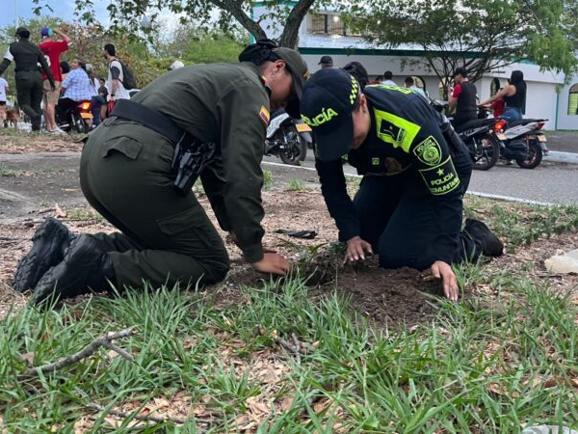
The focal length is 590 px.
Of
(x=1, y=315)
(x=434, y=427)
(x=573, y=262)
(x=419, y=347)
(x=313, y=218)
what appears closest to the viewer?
(x=434, y=427)

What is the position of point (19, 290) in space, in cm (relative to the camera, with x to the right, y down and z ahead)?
(-125, 34, 278)

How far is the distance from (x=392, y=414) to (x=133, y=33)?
1227 cm

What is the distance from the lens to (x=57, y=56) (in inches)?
492

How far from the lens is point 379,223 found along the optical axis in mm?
3574

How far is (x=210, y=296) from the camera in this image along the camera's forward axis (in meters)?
2.70

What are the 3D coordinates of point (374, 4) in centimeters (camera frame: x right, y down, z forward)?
(253, -631, 1755)

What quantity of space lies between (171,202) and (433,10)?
16.2 meters

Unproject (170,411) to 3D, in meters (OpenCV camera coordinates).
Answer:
(-0.36, 0.59, 1.81)

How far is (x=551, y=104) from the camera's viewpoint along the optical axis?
1156 inches

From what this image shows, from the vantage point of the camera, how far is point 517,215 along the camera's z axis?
4.74 metres

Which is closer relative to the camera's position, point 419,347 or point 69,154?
point 419,347

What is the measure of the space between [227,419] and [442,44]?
1885cm

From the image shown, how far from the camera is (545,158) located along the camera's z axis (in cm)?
1168

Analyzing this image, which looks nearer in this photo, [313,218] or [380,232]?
[380,232]

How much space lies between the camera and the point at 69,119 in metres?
12.6

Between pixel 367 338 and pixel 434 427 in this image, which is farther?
pixel 367 338

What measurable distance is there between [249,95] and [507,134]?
7.87 m

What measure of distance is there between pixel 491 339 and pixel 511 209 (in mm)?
3213

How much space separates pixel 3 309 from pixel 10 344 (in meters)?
0.68

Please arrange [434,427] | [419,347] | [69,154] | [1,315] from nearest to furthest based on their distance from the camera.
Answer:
[434,427] → [419,347] → [1,315] → [69,154]

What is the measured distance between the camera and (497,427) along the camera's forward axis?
5.49ft

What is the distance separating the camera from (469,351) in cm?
206
